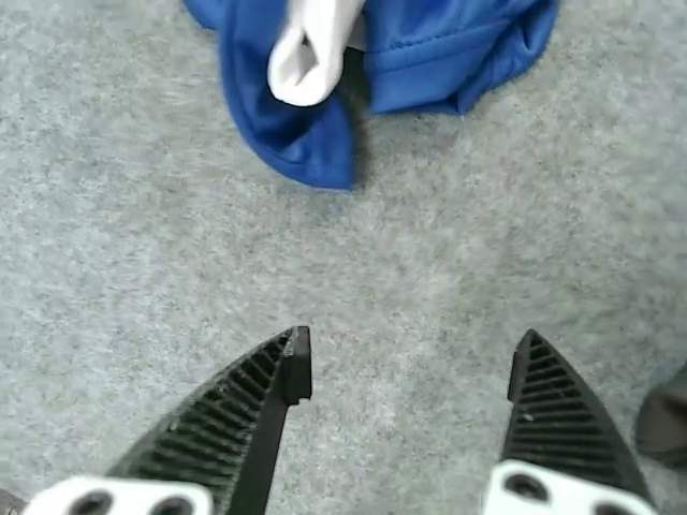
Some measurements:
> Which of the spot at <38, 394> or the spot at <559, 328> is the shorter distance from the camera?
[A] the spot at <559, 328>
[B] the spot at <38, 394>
[A]
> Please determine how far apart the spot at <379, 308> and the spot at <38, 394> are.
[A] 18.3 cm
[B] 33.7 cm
[A]
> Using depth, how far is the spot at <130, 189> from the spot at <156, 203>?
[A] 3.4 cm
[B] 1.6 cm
[B]
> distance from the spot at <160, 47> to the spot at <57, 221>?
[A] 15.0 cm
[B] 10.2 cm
[B]
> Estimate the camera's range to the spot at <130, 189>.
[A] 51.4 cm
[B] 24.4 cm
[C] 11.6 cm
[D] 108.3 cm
[B]
